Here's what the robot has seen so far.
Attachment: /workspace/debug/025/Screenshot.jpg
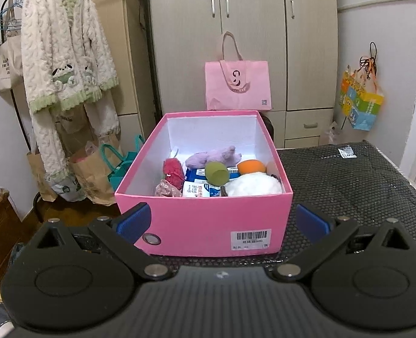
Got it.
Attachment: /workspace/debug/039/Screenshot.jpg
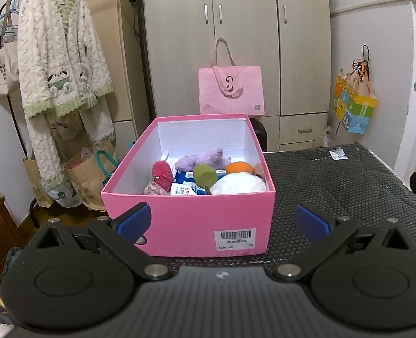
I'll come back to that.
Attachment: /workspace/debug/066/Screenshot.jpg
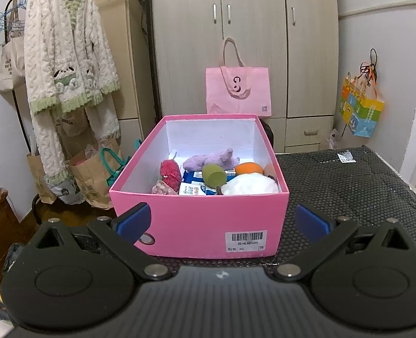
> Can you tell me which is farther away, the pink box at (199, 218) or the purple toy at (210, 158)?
the purple toy
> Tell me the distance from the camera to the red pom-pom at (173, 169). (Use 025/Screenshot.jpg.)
about 40.7 cm
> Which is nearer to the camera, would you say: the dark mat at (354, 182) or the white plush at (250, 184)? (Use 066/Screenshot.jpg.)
the white plush
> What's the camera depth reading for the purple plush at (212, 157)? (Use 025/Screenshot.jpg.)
about 43.0 cm
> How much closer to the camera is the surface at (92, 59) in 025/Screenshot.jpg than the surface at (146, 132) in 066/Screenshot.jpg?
45.1 cm
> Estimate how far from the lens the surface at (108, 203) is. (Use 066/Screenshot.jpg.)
about 114.9 cm
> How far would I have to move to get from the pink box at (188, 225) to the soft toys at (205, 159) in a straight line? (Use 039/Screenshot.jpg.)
about 19.0 cm
